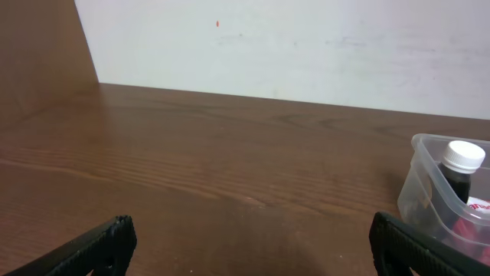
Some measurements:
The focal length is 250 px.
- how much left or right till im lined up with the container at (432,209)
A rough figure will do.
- For the container: 18 centimeters right.
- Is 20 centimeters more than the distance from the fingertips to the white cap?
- No.
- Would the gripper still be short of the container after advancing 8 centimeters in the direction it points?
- Yes.
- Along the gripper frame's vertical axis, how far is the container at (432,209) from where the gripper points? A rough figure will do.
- Move the gripper 10 centimeters down.
